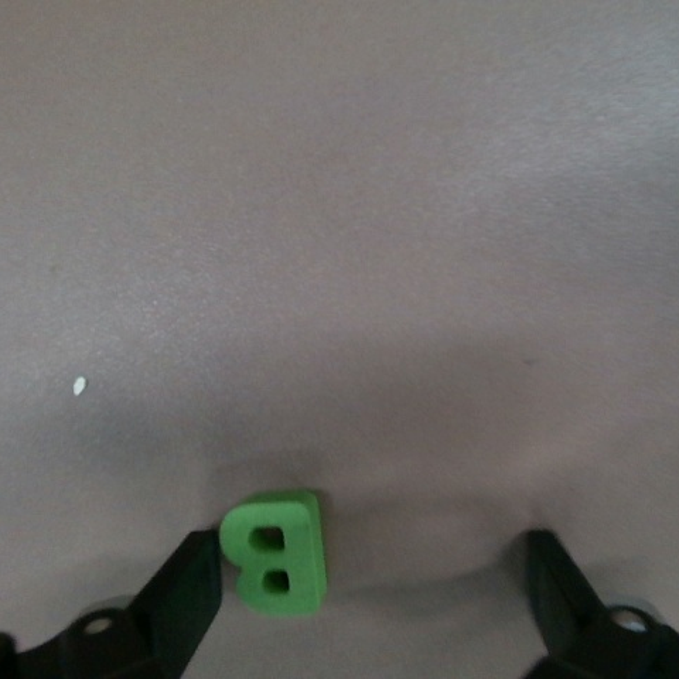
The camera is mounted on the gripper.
The range from the camera to the small green letter located at column 272, row 534 is 0.15 m.
